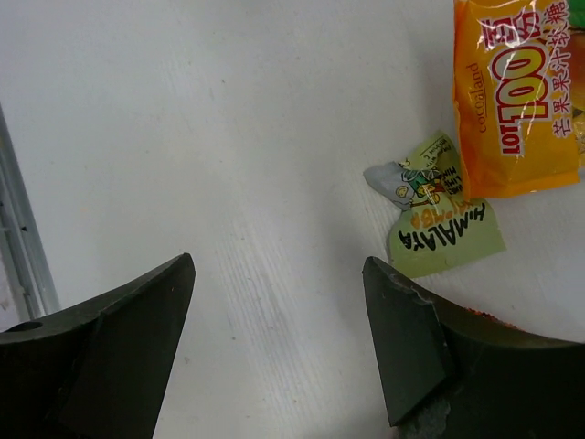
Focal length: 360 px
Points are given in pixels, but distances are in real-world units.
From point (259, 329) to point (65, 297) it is nineteen centimetres.
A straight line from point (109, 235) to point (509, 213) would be thirty-four centimetres long.
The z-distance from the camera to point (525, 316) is twenty-seven centimetres.
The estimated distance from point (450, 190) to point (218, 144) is twenty centimetres.
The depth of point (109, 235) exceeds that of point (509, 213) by six centimetres.
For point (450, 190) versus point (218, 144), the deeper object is point (218, 144).
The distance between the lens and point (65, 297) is thirty-four centimetres.
